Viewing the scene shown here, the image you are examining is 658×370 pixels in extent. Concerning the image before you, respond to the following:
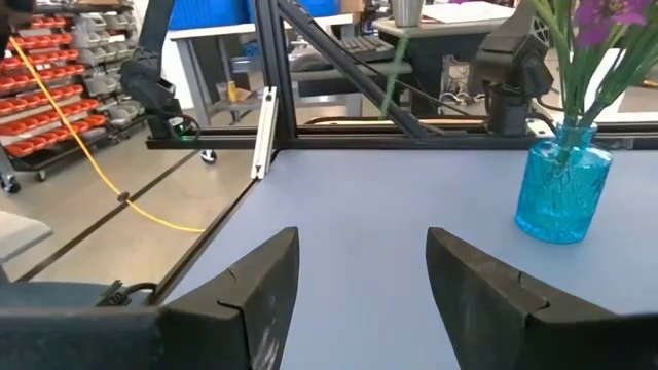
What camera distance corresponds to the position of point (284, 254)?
0.271ft

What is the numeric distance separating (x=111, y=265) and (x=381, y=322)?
6.000 ft

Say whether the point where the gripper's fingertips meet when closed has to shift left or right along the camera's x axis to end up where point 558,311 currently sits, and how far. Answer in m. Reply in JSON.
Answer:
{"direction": "right", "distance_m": 0.029}

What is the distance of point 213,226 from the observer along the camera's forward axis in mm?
382

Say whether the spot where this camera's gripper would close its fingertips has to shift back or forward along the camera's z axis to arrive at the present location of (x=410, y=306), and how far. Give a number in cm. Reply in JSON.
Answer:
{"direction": "forward", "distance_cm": 15.0}

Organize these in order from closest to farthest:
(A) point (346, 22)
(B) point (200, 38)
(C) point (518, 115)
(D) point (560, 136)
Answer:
(D) point (560, 136)
(C) point (518, 115)
(A) point (346, 22)
(B) point (200, 38)

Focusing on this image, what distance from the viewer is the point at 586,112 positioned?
271mm

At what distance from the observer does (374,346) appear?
0.232 metres

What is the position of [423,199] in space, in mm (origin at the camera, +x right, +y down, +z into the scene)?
(106, 16, 395)

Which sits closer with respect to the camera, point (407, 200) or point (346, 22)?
point (407, 200)

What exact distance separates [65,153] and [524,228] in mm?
3628

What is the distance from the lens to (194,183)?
239.0cm

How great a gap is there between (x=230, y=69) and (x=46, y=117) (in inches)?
65.35

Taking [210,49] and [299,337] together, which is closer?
[299,337]

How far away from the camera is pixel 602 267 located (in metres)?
0.279

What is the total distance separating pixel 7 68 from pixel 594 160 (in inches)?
145.18

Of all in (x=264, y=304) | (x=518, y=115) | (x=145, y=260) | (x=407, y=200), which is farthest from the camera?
(x=145, y=260)

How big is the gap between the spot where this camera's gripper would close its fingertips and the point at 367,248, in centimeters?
22.2

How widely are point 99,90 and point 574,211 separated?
401.2 centimetres

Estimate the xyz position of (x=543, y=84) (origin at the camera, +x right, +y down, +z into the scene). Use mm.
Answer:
(291, -142, 456)

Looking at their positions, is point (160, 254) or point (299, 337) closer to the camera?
point (299, 337)

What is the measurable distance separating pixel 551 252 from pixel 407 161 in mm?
232

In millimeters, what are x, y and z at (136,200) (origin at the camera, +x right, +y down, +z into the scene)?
(-1330, 96, 2216)

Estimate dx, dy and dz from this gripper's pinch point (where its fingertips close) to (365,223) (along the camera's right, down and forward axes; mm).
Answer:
(24, 22, 253)

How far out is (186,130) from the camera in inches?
25.26

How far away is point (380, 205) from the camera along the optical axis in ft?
1.291

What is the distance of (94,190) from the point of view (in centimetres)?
241.2
